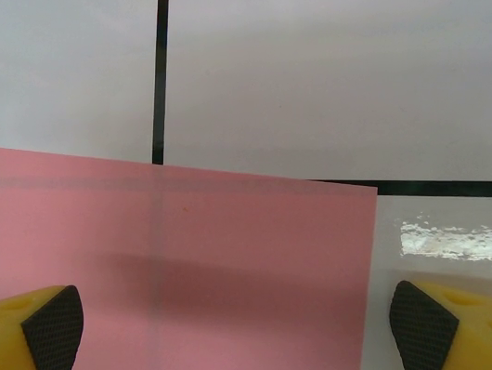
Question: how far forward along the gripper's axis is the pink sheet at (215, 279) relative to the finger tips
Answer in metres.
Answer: 0.014 m

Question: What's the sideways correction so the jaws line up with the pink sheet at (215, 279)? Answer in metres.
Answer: 0.006 m to the left

